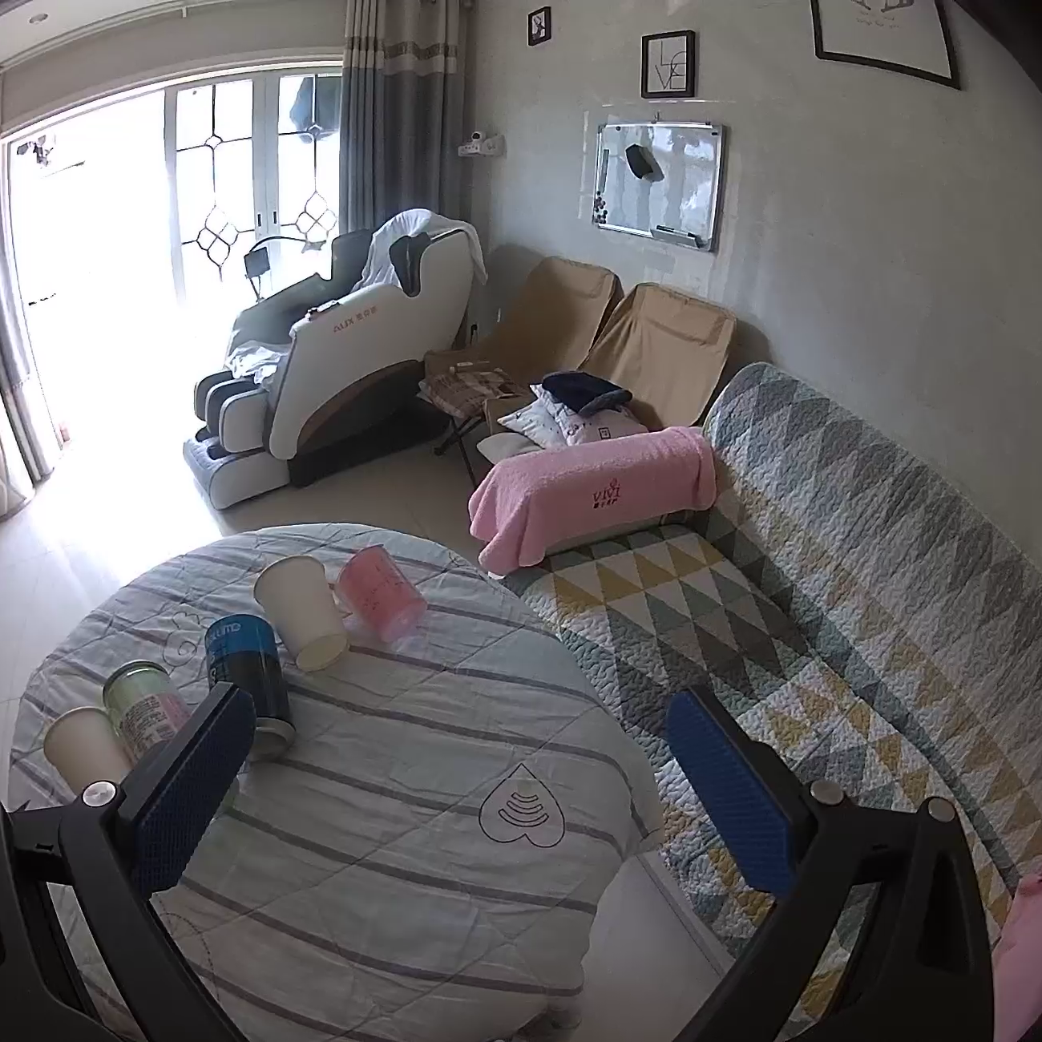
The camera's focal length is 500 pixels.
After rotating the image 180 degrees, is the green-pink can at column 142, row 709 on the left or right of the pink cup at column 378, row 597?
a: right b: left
a
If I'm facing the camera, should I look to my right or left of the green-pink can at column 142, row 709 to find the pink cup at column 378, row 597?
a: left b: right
a
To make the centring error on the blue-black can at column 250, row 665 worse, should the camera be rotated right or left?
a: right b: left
a
